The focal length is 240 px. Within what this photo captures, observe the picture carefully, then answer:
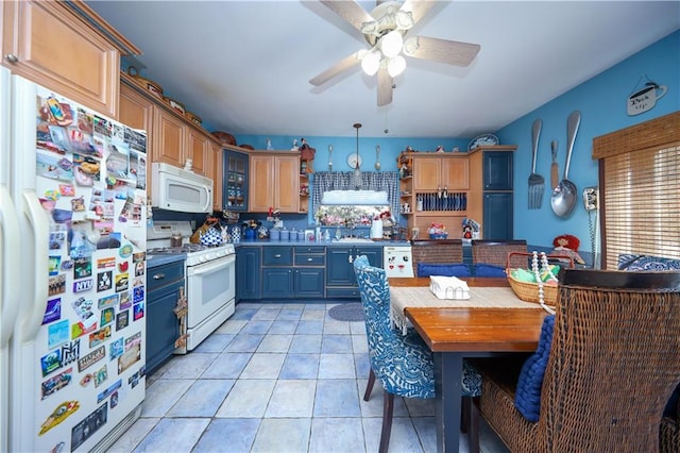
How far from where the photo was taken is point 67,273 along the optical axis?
3.27ft

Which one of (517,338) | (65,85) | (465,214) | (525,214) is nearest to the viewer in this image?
(517,338)

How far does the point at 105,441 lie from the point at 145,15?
8.47 ft

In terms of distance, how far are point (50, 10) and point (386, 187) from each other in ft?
11.7

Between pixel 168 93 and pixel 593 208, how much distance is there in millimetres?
4499

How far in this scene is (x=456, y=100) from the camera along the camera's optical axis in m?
2.71

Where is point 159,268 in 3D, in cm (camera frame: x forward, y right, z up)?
(180, -137, -32)

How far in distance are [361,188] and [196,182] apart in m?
2.34

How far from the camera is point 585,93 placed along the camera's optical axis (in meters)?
2.31

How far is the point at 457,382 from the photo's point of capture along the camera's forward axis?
0.88 meters

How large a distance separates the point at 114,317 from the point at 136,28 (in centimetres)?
201

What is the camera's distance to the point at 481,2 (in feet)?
4.87

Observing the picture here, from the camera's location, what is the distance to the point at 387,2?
50.9 inches

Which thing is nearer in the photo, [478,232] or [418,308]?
[418,308]

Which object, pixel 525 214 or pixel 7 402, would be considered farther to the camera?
pixel 525 214

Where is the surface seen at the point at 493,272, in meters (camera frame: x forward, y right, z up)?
(2.04, 1.32, -0.40)

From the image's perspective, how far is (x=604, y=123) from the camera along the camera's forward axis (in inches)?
85.1

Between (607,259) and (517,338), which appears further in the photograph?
(607,259)

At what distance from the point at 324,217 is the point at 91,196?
300cm

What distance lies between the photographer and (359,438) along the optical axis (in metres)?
1.30

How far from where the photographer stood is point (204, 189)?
2.75m

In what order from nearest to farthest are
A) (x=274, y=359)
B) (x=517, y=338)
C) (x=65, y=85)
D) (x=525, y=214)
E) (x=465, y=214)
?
(x=517, y=338), (x=65, y=85), (x=274, y=359), (x=525, y=214), (x=465, y=214)

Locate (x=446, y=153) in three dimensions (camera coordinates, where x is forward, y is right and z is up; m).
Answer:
(3.60, 1.62, 1.11)
